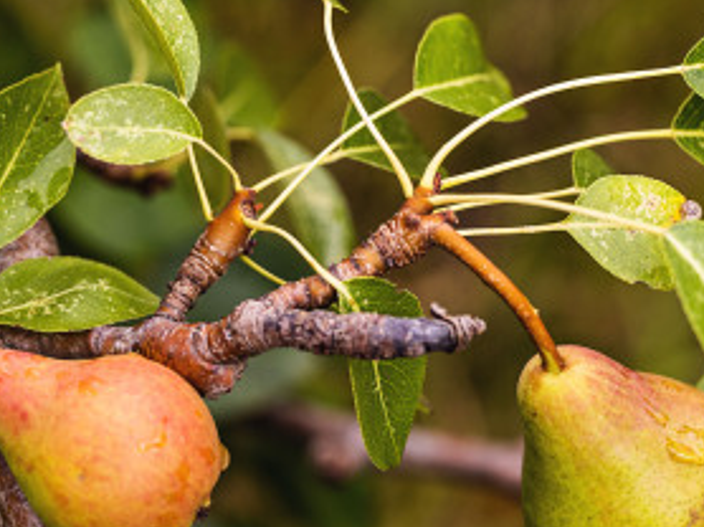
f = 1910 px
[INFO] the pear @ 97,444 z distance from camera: 455 mm
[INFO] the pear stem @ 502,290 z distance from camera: 470 mm
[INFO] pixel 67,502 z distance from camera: 461 mm
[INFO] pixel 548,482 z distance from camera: 505 mm
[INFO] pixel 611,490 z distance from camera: 489 mm
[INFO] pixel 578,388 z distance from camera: 489 mm
